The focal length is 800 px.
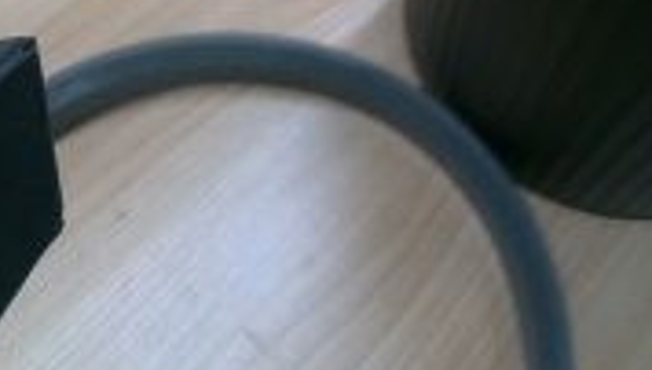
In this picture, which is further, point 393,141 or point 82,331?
point 393,141

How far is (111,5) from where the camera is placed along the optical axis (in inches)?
14.33

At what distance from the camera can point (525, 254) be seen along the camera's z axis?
12.06 inches

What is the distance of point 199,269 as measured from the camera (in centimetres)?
32.0

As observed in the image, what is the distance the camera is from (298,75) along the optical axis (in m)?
0.341

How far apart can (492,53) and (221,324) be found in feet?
0.471

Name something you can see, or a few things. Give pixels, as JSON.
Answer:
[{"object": "ring", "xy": [474, 203]}]

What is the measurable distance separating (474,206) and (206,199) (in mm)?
109

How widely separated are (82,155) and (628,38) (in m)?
0.221

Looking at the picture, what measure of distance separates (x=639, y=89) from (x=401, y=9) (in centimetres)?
14.9

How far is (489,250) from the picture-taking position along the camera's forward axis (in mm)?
323

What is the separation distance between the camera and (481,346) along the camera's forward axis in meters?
0.310

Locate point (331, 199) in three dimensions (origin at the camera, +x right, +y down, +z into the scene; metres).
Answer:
(0.003, 0.005, 0.331)

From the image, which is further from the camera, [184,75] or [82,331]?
[184,75]

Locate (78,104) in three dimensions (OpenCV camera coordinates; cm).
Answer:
(-10.1, -3.4, 33.5)

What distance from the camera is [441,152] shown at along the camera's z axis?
32.9cm

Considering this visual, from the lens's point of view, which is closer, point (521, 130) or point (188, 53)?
point (521, 130)

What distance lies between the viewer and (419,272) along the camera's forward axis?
320 mm
